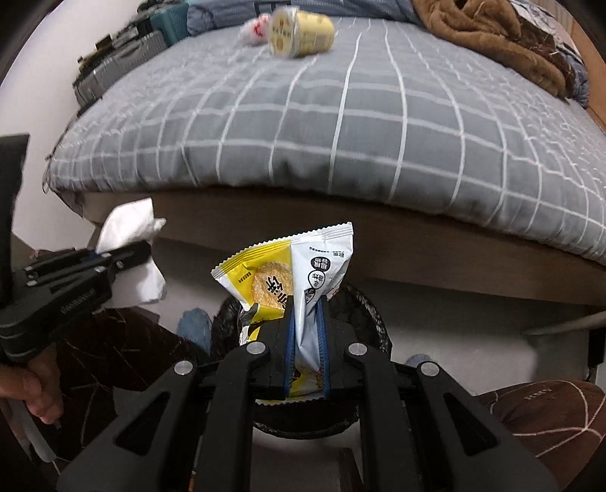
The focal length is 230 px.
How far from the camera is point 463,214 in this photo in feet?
0.547

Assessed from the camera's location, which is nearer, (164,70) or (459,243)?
(459,243)

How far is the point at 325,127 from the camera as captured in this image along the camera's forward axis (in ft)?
0.531

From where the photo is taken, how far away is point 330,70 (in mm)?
184

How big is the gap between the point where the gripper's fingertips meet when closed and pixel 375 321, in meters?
0.242

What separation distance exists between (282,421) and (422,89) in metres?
0.461

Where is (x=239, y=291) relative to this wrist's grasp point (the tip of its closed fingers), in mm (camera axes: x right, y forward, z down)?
(-42, 4, -10)

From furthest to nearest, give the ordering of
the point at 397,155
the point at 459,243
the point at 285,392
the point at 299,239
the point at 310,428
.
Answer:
1. the point at 310,428
2. the point at 459,243
3. the point at 397,155
4. the point at 299,239
5. the point at 285,392

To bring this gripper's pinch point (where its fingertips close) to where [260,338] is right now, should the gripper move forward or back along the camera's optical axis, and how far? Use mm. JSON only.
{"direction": "back", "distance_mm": 46}

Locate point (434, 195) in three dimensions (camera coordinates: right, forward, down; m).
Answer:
(0.097, 0.160, -0.040)

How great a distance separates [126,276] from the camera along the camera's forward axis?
0.139 metres

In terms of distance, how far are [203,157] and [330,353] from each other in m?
0.192

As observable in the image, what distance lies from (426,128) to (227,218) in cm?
26.0

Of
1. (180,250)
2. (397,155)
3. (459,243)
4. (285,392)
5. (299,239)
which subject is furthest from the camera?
(180,250)

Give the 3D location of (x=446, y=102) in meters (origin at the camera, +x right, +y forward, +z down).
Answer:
(0.121, 0.150, -0.127)

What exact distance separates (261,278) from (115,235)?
0.132 m

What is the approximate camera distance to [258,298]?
0.435 ft

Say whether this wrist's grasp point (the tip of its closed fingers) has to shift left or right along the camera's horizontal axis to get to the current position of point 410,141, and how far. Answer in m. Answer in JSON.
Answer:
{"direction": "right", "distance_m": 0.075}

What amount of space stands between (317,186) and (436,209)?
10.1 centimetres

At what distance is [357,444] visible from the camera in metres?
0.430

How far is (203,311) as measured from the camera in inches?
24.13

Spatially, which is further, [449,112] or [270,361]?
[449,112]

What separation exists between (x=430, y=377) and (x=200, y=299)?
710mm

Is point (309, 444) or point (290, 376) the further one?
point (309, 444)

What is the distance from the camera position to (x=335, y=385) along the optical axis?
0.198ft

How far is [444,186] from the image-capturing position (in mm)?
153

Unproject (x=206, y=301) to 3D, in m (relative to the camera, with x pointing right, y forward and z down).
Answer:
(-0.308, 0.645, 0.167)
